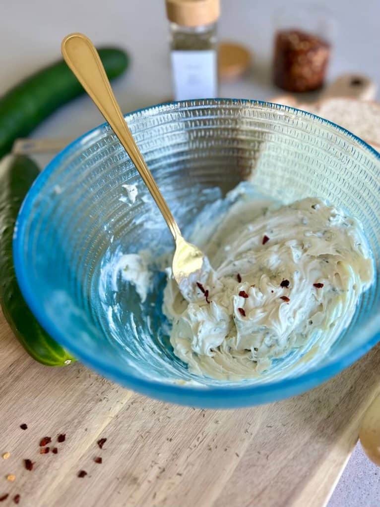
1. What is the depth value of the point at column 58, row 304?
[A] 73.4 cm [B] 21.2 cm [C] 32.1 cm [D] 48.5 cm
[D] 48.5 cm
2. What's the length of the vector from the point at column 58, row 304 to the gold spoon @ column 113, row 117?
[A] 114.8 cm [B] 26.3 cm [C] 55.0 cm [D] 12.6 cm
[D] 12.6 cm
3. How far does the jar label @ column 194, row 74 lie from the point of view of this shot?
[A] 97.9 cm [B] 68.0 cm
[B] 68.0 cm
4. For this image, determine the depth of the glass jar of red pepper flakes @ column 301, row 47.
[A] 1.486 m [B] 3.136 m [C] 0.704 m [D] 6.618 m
[C] 0.704 m
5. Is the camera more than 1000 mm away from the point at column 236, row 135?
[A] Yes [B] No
[B] No
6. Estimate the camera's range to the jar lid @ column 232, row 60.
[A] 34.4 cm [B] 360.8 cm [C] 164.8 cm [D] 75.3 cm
[D] 75.3 cm
